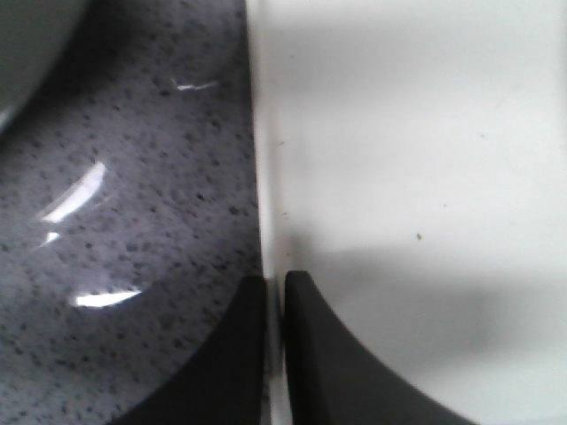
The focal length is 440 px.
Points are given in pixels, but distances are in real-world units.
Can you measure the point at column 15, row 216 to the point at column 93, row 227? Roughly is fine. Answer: 2 cm
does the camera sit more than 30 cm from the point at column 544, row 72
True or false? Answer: False
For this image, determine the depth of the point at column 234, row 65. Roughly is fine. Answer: 13 cm
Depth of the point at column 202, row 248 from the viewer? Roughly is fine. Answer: 13 cm
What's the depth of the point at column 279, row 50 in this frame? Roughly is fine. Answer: 14 cm
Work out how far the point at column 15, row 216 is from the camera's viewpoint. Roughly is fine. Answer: 13 cm
